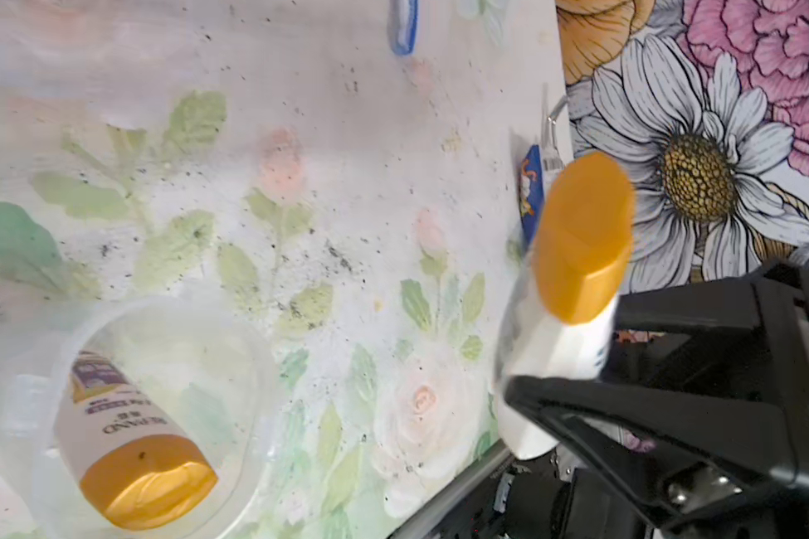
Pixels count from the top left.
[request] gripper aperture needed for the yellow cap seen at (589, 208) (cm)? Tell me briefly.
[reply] Side to side, the width of the yellow cap seen at (589, 208) is about 2.3 centimetres.
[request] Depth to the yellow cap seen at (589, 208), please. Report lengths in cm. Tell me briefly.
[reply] Measured from the camera, the yellow cap seen at (589, 208) is 14.2 centimetres away.
